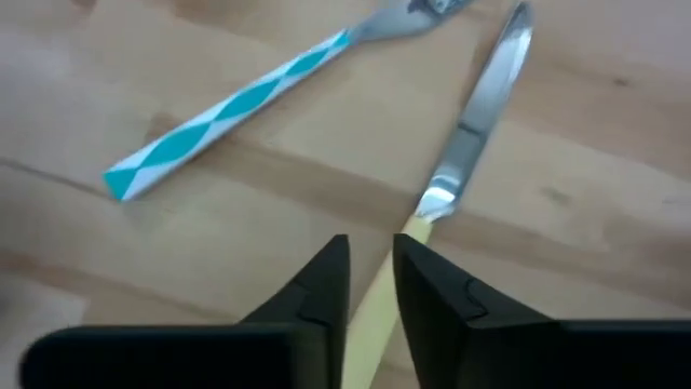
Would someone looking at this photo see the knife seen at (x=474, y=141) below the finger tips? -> Nope.
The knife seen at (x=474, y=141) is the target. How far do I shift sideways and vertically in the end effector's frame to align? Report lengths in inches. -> Go 1.8 in to the right and 0.9 in up.
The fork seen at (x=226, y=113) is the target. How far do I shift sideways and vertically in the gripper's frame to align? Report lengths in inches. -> Aligning the claw with the fork seen at (x=226, y=113) in the gripper's frame takes 2.4 in to the left and 1.3 in up.
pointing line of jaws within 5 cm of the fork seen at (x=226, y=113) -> Nope.
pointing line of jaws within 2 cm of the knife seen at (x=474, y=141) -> Nope.
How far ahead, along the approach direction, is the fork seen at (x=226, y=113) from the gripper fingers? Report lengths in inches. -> That'd be 2.1 in.
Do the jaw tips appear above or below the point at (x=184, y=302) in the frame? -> In the frame, the jaw tips are above the point at (x=184, y=302).
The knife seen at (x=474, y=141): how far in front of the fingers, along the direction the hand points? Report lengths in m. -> Looks like 0.056 m.
